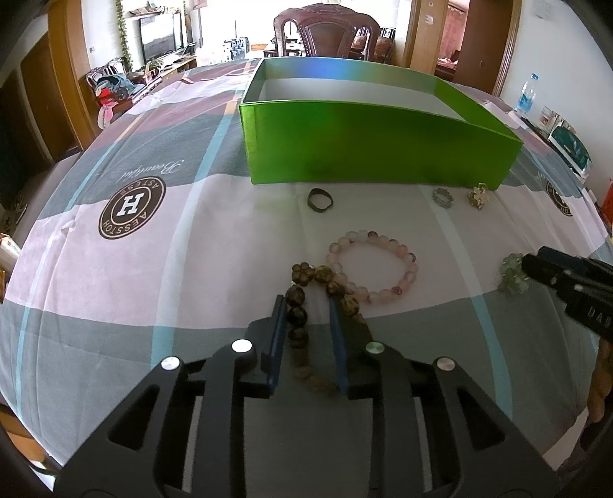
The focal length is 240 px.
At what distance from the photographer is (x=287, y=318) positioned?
0.121 metres

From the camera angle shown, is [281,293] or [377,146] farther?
[377,146]

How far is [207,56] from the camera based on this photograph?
314.5 cm

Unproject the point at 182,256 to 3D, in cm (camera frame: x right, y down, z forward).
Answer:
(-8.7, 0.9, 14.8)

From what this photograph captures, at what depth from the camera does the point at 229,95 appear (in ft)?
1.107

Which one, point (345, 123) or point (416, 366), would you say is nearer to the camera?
point (416, 366)

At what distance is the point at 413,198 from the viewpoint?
190 mm

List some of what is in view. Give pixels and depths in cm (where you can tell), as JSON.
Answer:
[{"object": "pink bead bracelet", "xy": [373, 266]}, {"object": "brown bead bracelet", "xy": [302, 318]}, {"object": "dark ring", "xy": [320, 199]}, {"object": "silver ring", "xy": [443, 197]}, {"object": "round brown badge", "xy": [131, 208], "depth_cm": 17.5}, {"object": "counter", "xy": [114, 287], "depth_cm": 12.8}]

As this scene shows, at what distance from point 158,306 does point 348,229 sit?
0.462ft

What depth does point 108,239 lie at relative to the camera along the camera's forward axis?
0.154m

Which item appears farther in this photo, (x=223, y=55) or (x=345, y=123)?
(x=223, y=55)

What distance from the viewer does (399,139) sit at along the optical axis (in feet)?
0.526

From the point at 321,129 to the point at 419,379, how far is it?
0.156m

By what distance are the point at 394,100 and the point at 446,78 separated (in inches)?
165.11

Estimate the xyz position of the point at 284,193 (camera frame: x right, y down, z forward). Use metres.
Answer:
(-0.018, -0.040, 0.186)

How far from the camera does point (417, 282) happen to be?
0.468 ft

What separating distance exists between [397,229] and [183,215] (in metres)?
0.167

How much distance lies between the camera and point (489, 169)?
18.3cm
